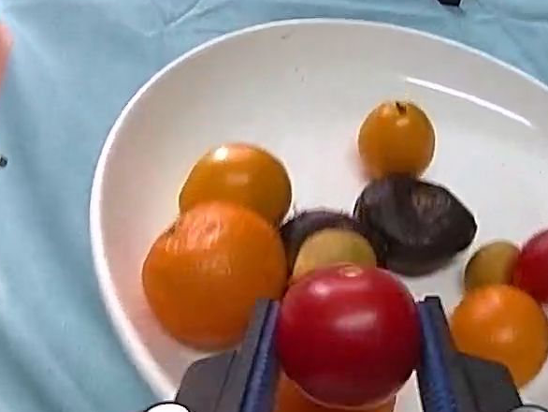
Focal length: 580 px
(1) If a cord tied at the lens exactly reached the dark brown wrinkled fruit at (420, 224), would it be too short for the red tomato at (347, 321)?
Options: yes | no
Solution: no
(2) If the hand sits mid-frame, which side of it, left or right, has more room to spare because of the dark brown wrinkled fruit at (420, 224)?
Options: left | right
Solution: left
